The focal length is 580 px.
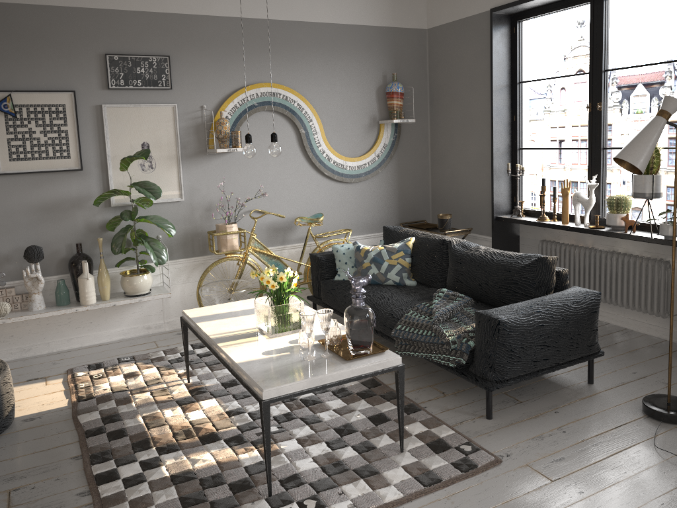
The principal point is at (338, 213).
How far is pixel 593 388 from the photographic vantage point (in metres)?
3.52

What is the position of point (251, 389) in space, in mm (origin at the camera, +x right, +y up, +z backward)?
(-386, -780, -2594)

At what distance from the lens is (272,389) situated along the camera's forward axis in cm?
251

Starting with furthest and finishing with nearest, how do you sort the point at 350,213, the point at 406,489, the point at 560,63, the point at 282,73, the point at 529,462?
the point at 560,63 > the point at 350,213 > the point at 282,73 > the point at 529,462 > the point at 406,489

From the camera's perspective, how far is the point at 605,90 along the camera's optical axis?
448cm

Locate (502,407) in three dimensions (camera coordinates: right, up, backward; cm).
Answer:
(94, -110, -333)

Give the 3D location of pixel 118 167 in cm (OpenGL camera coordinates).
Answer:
(-175, 37, -466)

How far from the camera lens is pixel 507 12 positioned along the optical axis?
5.09 metres

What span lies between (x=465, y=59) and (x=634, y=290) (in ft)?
8.25

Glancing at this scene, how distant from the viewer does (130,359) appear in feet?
14.0

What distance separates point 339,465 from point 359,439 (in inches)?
10.4

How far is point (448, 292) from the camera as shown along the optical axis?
383 centimetres

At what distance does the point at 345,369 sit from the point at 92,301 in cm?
255

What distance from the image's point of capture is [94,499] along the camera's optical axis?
2.60 metres

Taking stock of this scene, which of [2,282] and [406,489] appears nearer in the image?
[406,489]

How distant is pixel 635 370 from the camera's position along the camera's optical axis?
12.4 ft

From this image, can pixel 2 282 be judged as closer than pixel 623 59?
Yes

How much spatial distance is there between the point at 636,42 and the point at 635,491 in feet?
132

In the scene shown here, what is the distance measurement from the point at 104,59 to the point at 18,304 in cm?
196

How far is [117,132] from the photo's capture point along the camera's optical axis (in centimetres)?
463

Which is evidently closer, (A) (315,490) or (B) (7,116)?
(A) (315,490)

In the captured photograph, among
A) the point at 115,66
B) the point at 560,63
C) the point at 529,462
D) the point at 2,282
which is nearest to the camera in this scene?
the point at 529,462

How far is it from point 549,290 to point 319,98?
9.27ft
